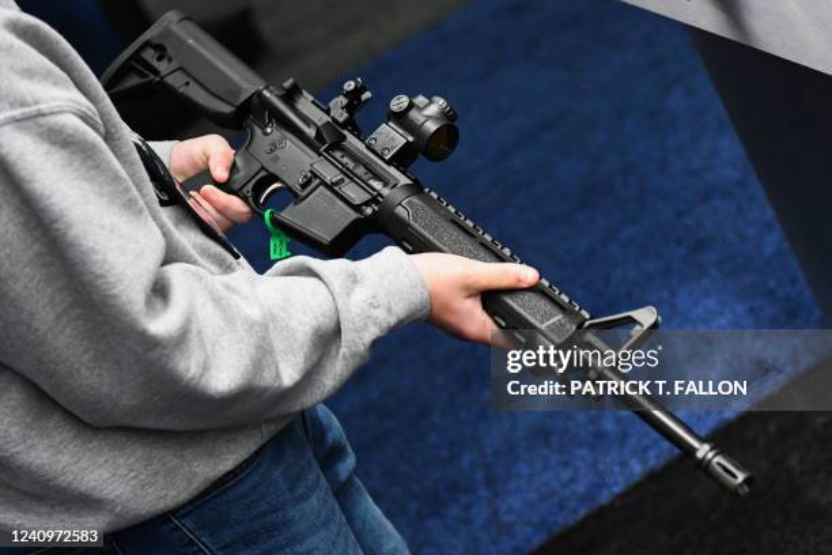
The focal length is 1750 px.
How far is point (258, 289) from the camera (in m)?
1.494
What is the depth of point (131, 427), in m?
1.444
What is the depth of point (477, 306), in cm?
163.3
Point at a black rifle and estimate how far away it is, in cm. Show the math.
Position in the image: (369, 187)
Edge pixels: (146, 34), (749, 475)
Size in pixels = √((749 - 146)² + (475 - 34)²) = 747 px
Physical size ≈ 78.0 cm
Distance = focal length · physical size / size in pixels = 1750 · 78.0 / 747 = 182.7 cm
